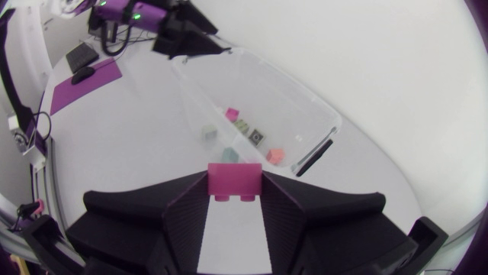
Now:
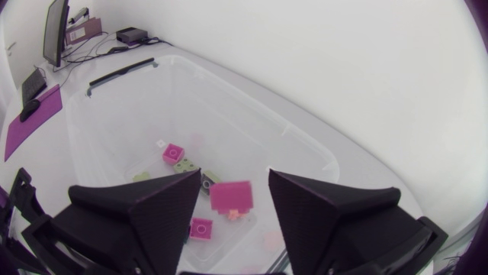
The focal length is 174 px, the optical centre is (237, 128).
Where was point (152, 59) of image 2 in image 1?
[230, 48]
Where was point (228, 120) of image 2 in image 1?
[278, 93]
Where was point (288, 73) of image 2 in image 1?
[316, 73]
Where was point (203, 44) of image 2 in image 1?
[248, 41]
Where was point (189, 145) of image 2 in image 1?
[243, 110]
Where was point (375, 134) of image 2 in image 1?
[381, 130]
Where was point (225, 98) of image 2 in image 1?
[278, 79]
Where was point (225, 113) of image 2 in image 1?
[277, 88]
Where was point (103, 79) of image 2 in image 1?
[198, 55]
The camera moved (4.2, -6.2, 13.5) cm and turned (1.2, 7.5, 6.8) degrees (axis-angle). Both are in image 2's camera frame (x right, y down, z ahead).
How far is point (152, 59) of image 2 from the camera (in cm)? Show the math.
Match in image 1: (230, 48)
Lens distortion: too large to triangulate
Depth by eye ≈ 22.1 cm
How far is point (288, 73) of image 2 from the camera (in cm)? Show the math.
Match in image 1: (316, 73)
Lens distortion: too large to triangulate
Depth by eye ≈ 50.0 cm
